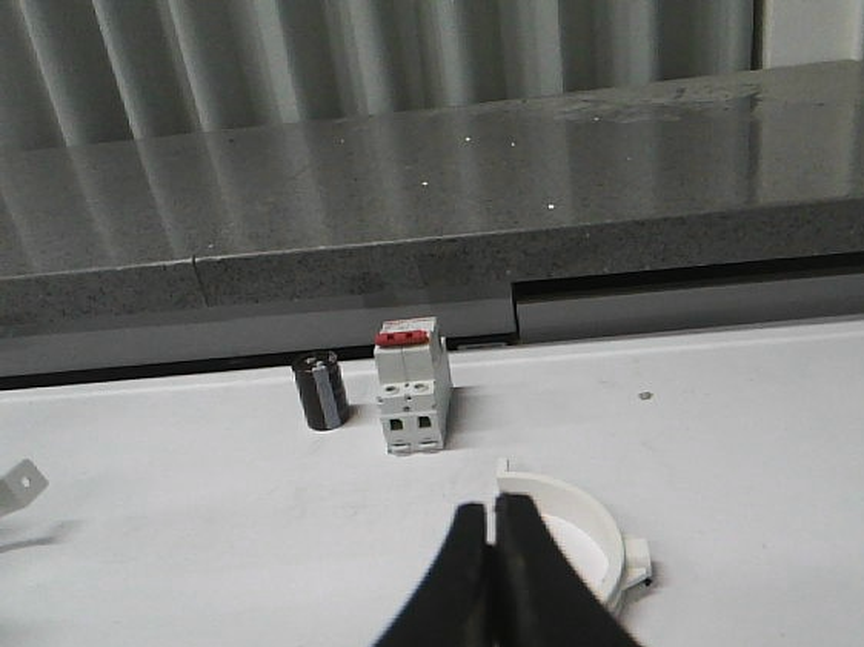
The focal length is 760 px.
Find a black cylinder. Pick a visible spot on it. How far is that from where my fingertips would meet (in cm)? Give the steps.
Where the fingertips would meet: at (506, 558), depth ~ 11.7 cm
Black cylinder: at (315, 369), depth ~ 49.2 cm
Forward = object depth - fingertip depth = 49.2 - 11.7 = 37.5 cm
Right of the fingertips ~ -11.4 cm
Down from the fingertips ~ -2.0 cm
Straight-line distance = sqrt(forward**2 + right**2 + down**2) = sqrt(37.5**2 + (-11.4)**2 + (-2.0)**2) = 39.2 cm
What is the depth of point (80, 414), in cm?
56.8
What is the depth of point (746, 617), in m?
0.33
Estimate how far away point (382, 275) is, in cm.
55.7
